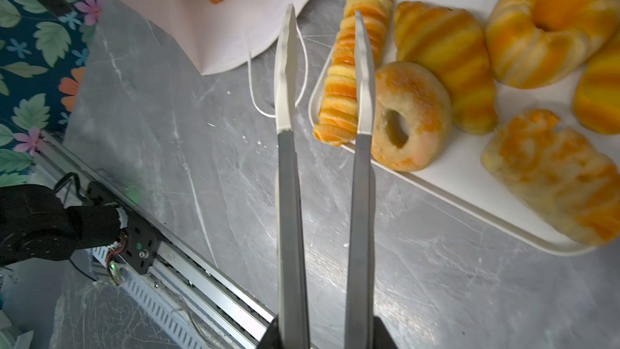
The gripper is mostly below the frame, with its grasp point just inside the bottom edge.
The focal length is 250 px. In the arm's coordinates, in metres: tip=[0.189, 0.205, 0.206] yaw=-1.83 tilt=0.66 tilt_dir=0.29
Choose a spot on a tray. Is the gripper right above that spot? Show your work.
Tray: at (455, 179)
Where the gripper would land: (322, 329)
Gap right in the image ~ 0.070 m
Gap up in the image ~ 0.072 m
Image right, in the arm's axes = (cos(yaw), sin(yaw)) = (cos(-1.83), sin(-1.83)) = (-0.256, -0.967)
Image up, in the arm's axes = (-sin(yaw), cos(yaw)) = (0.967, -0.256)
Move = gap right * image right + gap up * image up = 0.070 * (-0.256, -0.967) + 0.072 * (0.967, -0.256) = (0.052, -0.086) m
Goal = tip + move = (0.189, 0.205) + (0.052, -0.086) = (0.241, 0.119) m
Length of the move = sqrt(0.052**2 + (-0.086)**2) = 0.100 m
Lined up (within 0.02 m)? 0.100 >= 0.02, so no
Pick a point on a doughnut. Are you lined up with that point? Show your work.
Doughnut: at (412, 95)
Where the gripper would land: (322, 329)
Gap right in the image ~ 0.031 m
Gap up in the image ~ 0.136 m
Image right, in the arm's axes = (cos(yaw), sin(yaw)) = (cos(-1.83), sin(-1.83)) = (-0.256, -0.967)
Image up, in the arm's axes = (-sin(yaw), cos(yaw)) = (0.967, -0.256)
Move = gap right * image right + gap up * image up = 0.031 * (-0.256, -0.967) + 0.136 * (0.967, -0.256) = (0.124, -0.065) m
Goal = tip + move = (0.189, 0.205) + (0.124, -0.065) = (0.313, 0.140) m
Length of the move = sqrt(0.124**2 + (-0.065)**2) = 0.140 m
Lined up (within 0.02 m)? 0.140 >= 0.02, so no
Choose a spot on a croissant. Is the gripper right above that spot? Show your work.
Croissant: at (438, 35)
Where the gripper would land: (322, 329)
Gap right in the image ~ 0.055 m
Gap up in the image ~ 0.187 m
Image right, in the arm's axes = (cos(yaw), sin(yaw)) = (cos(-1.83), sin(-1.83)) = (-0.256, -0.967)
Image up, in the arm's axes = (-sin(yaw), cos(yaw)) = (0.967, -0.256)
Move = gap right * image right + gap up * image up = 0.055 * (-0.256, -0.967) + 0.187 * (0.967, -0.256) = (0.167, -0.101) m
Goal = tip + move = (0.189, 0.205) + (0.167, -0.101) = (0.356, 0.104) m
Length of the move = sqrt(0.167**2 + (-0.101)**2) = 0.195 m
Lined up (within 0.02 m)? 0.195 >= 0.02, so no
